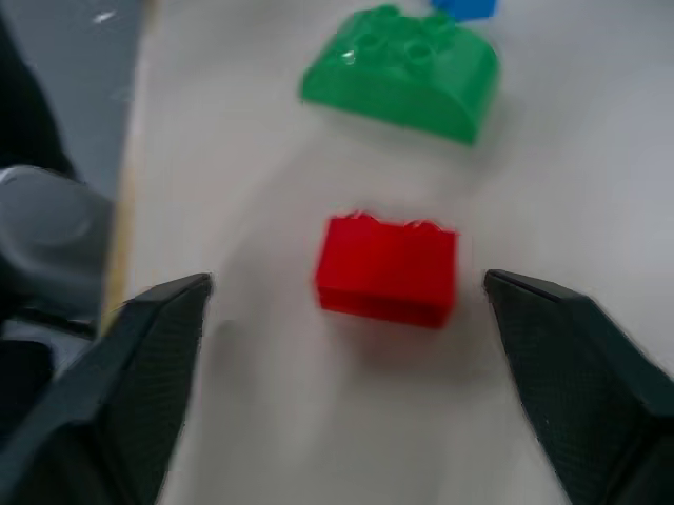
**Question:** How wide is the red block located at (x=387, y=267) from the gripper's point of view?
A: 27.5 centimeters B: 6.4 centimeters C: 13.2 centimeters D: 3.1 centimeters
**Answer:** D

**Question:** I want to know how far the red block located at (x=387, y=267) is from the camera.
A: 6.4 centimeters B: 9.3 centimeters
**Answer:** B

